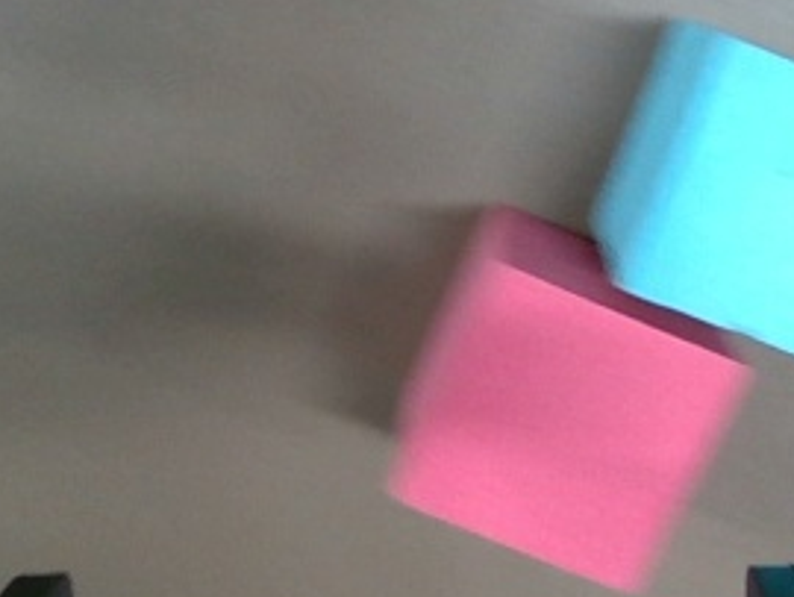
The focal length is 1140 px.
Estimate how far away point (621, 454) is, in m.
0.249
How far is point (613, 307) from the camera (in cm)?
24.5
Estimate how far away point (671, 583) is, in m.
0.318
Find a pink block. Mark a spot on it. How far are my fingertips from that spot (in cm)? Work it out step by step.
Where the fingertips would meet: pixel (414, 583), depth ≈ 16.4 cm
Pink block: pixel (571, 407), depth ≈ 24.7 cm
Forward = object depth - fingertip depth = 24.7 - 16.4 = 8.3 cm
Right of the fingertips ≈ 2.9 cm
Down from the fingertips ≈ -0.8 cm
Total distance = sqrt(forward^2 + right^2 + down^2) = sqrt(8.3^2 + 2.9^2 + (-0.8)^2) = 8.8 cm
